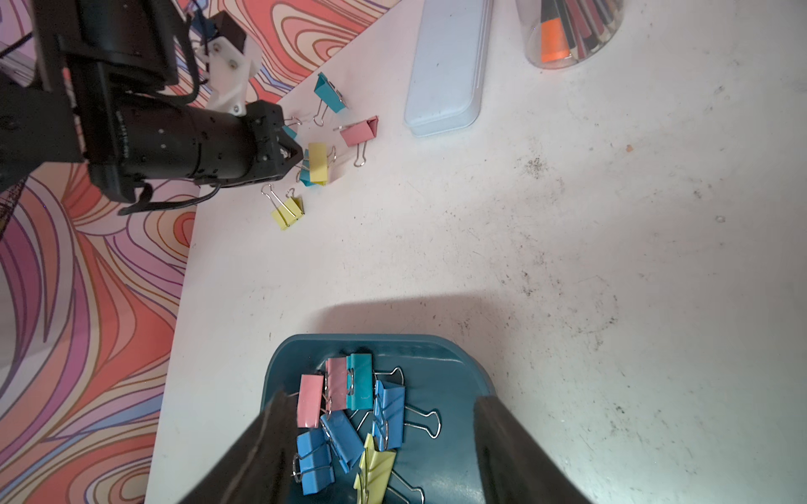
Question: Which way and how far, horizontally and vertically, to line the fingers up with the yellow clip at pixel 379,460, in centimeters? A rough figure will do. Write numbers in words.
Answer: one centimetre left, twenty centimetres down

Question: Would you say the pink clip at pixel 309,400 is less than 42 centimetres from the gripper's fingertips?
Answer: yes

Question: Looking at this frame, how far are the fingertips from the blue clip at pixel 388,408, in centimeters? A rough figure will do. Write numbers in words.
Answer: twenty centimetres

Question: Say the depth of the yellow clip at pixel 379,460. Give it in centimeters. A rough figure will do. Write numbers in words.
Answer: twenty-seven centimetres

